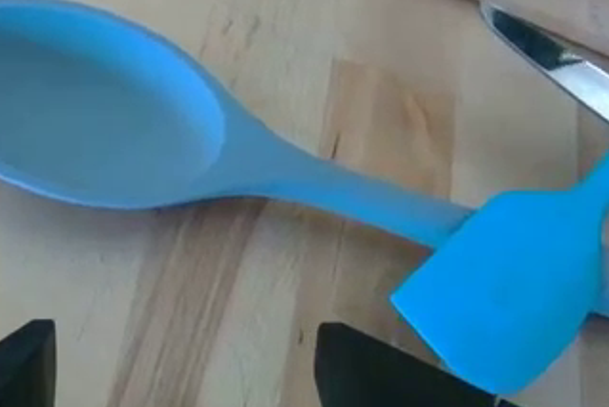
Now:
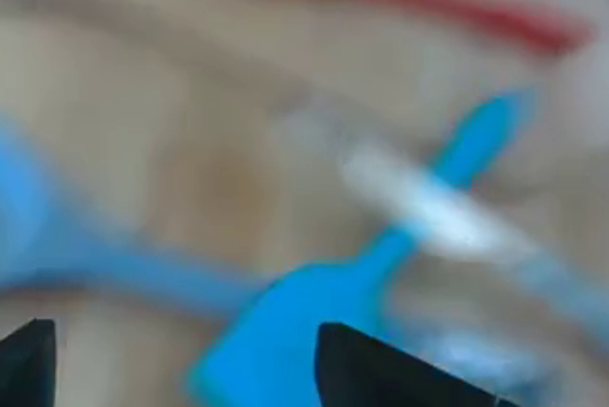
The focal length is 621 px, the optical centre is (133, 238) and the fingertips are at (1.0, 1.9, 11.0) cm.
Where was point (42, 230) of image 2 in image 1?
[223, 152]
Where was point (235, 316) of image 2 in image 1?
[428, 245]
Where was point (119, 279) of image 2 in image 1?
[303, 203]
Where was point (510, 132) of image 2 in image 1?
out of view
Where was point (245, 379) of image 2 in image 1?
[439, 311]
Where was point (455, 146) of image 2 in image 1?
out of view
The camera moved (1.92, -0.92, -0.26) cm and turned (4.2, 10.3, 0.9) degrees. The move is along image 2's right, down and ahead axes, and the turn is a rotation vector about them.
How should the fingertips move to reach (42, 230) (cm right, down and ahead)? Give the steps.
Match in image 1: (223, 152)
Lens distortion: small
With the camera's turn undone = (223, 152) rotated by (-4.2, -10.3, -0.9) degrees = (109, 198)
Parallax in x = 109 - 42 = 67 px
Pixels from centre = 109 - 133 = -24 px
Depth = (focal length * move right - pixels from centre * move ahead) / parallax = (621 * 1.92 - (-24) * (-0.26)) / 67 = (1192.32 - 6.24) / 67 = 1186.08 / 67 = 17.7 cm
Right of the camera = (x - centre x) * depth / focal length = (42 - 133) * 17.7 / 621 = -2.6 cm
Down from the camera = (y - centre y) * depth / focal length = (230 - 238) * 17.7 / 621 = -0.2 cm
From the fingertips = (right, down, depth) - fingertips = (-2.6, -0.2, 17.7) - (1.0, 1.9, 11.0) = (-3.6, -2.1, 6.7) cm
Would the fingertips close on that exact spot? no
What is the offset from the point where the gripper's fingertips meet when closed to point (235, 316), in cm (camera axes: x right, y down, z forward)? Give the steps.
Match in image 1: (428, 245)
Lens distortion: small
With the camera's turn undone = (428, 245) rotated by (-4.2, -10.3, -0.9) degrees = (302, 285)
Parallax in x = 302 - 235 = 67 px
Pixels from centre = 302 - 133 = 169 px
Depth = (focal length * move right - pixels from centre * move ahead) / parallax = (621 * 1.92 - 169 * (-0.26)) / 67 = (1192.32 - (-43.94)) / 67 = 1236.26 / 67 = 18.5 cm
Right of the camera = (x - centre x) * depth / focal length = (235 - 133) * 18.5 / 621 = 3.0 cm
Down from the camera = (y - centre y) * depth / focal length = (316 - 238) * 18.5 / 621 = 2.3 cm
From the fingertips = (right, down, depth) - fingertips = (3.0, 2.3, 18.5) - (1.0, 1.9, 11.0) = (2.0, 0.4, 7.5) cm
Would the fingertips close on that exact spot? no
